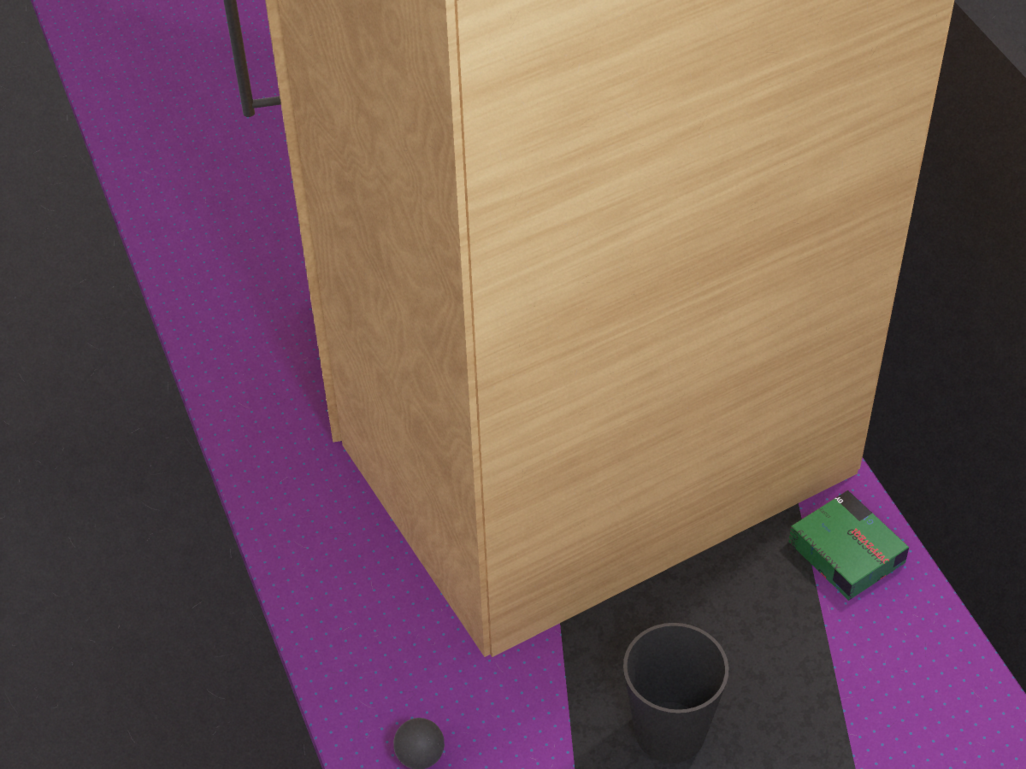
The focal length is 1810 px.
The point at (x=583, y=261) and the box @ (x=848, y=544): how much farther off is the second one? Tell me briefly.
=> Estimated 0.35 meters.
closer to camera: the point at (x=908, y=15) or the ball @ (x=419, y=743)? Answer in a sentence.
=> The point at (x=908, y=15) sits closer.
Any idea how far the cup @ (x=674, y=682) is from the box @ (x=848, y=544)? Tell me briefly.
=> approx 0.22 meters
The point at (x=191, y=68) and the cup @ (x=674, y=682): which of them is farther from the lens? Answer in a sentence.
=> It's the point at (x=191, y=68).
